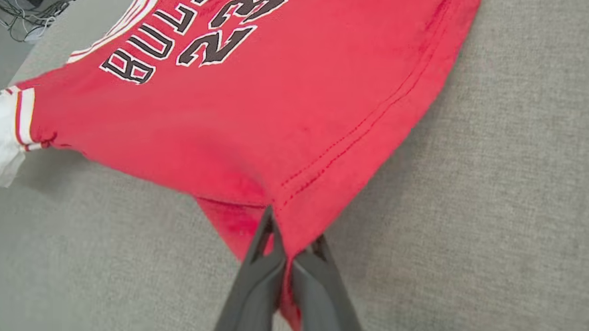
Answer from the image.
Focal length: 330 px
**Question:** Depth of pixel (470, 97) from the viewer?
**Answer:** About 182 millimetres

**Question:** Compute the depth of pixel (181, 17) in camera coordinates.
**Answer:** About 292 millimetres

**Question:** Tell me the distance from the viewpoint to pixel (78, 229).
**Answer:** About 267 millimetres

**Question:** Say the depth of pixel (31, 280).
**Answer:** About 274 millimetres

**Question:** what is distance of pixel (528, 176) to the camera
**Answer:** About 156 millimetres

**Question:** Tell me the distance from the viewpoint to pixel (317, 111).
**Answer:** About 183 millimetres

**Question:** How much distance separates the camera from pixel (439, 277)?
**Answer:** About 153 millimetres

**Question:** How much is the distance from pixel (528, 176) to pixel (317, 111)?
**Answer:** About 106 millimetres

